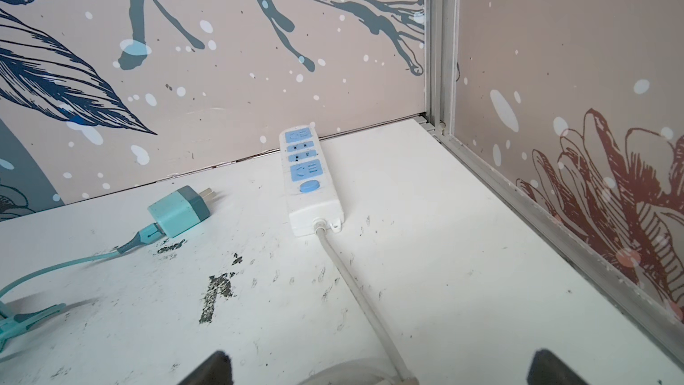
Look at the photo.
### Is the teal plug adapter less than 0.6 m away from the gripper tips or not?
yes

